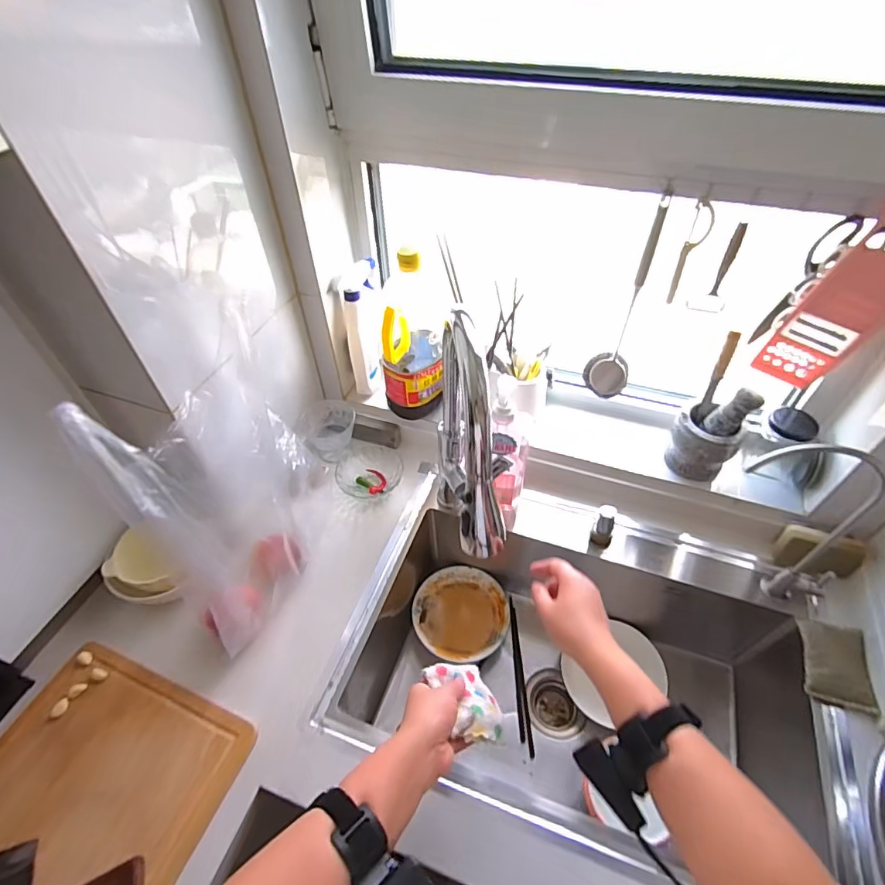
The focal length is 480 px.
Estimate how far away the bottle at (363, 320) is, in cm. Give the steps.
Endpoints: (354, 262), (375, 392)
Physical size ≈ 24.6 cm
Size in the image = √((375 - 354)² + (392 - 262)²) = 132 px
Distance = focal length × physical size / size in the image = 480 × 24.6 / 132 = 89.5 cm
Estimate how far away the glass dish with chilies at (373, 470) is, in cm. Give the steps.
Endpoints: (334, 470), (403, 470)
Physical size ≈ 12.5 cm
Size in the image = 403 - 334 = 69 px
Distance = focal length × physical size / size in the image = 480 × 12.5 / 69 = 87.0 cm
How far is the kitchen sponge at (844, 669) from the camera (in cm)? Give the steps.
Endpoints: (798, 620), (878, 717)
Physical size ≈ 17.7 cm
Size in the image = √((878 - 798)² + (717 - 620)²) = 126 px
Distance = focal length × physical size / size in the image = 480 × 17.7 / 126 = 67.4 cm
